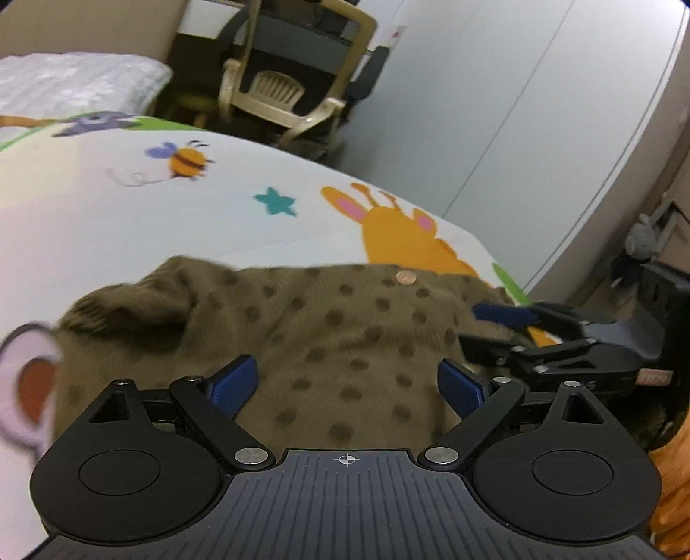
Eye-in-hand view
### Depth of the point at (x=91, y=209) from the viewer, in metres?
Looks like 0.179 metres.

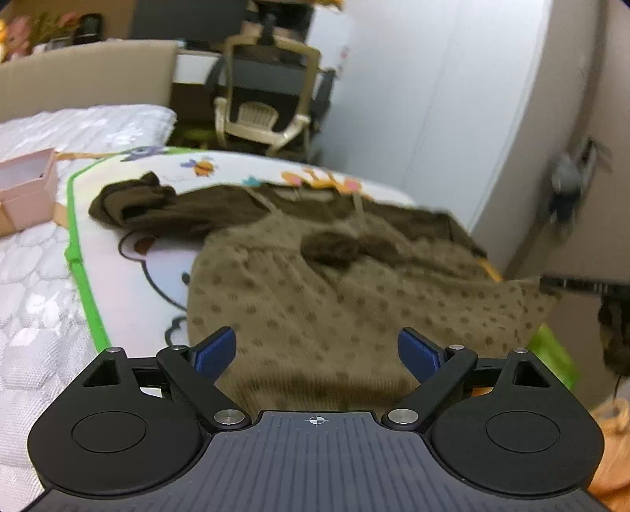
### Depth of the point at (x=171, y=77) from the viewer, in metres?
Looks like 1.055 metres.

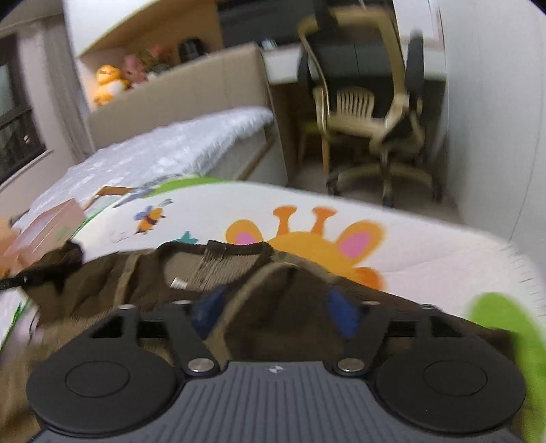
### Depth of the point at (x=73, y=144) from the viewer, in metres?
Looks like 1.981 metres.

